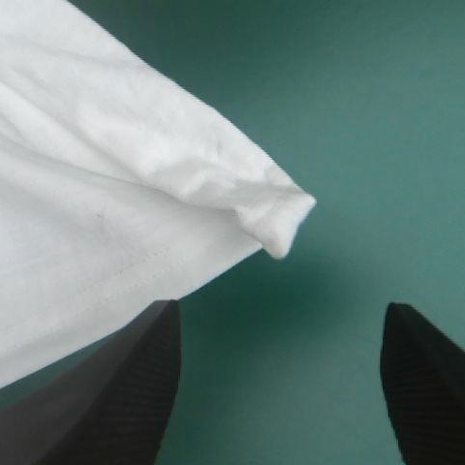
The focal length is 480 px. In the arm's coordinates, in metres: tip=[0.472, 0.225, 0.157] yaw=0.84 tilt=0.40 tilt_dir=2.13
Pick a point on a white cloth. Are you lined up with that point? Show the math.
White cloth: pixel (117, 194)
Spot straight below the gripper: (261, 294)
Error right in the picture ≈ -0.053 m
Error up in the picture ≈ 0.037 m
Picture right, in the arm's axes = (cos(yaw), sin(yaw)) = (cos(0.84), sin(0.84)) = (0.667, 0.745)
Picture up, in the arm's axes = (-sin(yaw), cos(yaw)) = (-0.745, 0.667)
Move = error right × picture right + error up × picture up = -0.053 × (0.667, 0.745) + 0.037 × (-0.745, 0.667) = (-0.063, -0.015) m
New position = tip + move = (0.472, 0.225) + (-0.063, -0.015) = (0.409, 0.210) m
Distance to move = √((-0.063)² + (-0.015)²) = 0.065 m
Lined up (within 0.02 m)? 0.065 ≥ 0.02, so no
